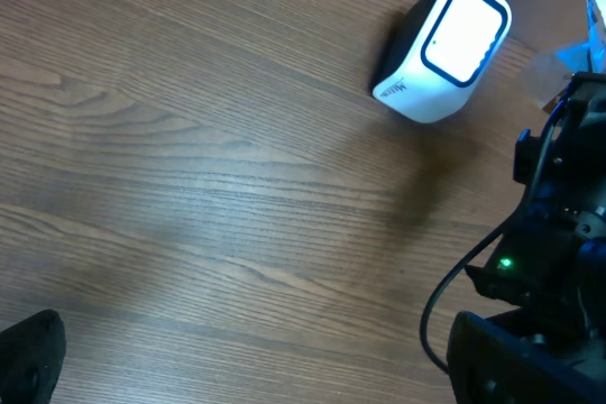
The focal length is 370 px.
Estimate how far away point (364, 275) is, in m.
0.417
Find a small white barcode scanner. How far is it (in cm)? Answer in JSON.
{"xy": [448, 35], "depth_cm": 36.3}
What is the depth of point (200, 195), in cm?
36.4
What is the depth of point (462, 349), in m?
0.081
